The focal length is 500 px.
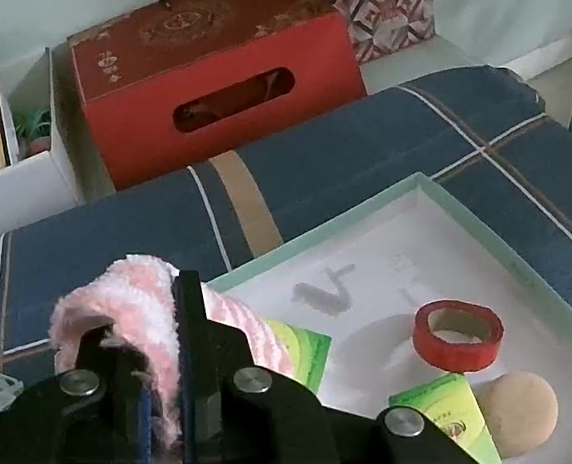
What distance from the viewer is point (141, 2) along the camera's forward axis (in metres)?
0.689

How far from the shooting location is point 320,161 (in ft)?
1.471

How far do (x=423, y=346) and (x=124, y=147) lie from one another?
15.75 inches

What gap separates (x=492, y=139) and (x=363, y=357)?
0.241m

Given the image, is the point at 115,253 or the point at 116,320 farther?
the point at 115,253

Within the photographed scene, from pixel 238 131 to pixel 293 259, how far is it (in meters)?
0.258

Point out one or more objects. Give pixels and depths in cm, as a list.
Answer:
- pink striped cloth [157, 330]: 9.8 cm

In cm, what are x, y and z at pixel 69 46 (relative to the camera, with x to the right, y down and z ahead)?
(-31.2, -27.3, 63.4)

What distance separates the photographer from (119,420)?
7.7 cm

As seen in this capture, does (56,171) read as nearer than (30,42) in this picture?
Yes

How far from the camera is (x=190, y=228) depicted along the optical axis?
41.5cm

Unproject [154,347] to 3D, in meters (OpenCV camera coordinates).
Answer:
(-0.025, 0.024, 0.096)

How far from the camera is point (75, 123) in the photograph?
613 millimetres

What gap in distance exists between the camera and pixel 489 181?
392 mm

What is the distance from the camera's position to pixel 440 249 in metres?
0.357

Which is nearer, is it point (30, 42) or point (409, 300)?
point (409, 300)

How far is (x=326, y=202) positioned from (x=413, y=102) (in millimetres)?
162

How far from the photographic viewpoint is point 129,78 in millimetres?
524
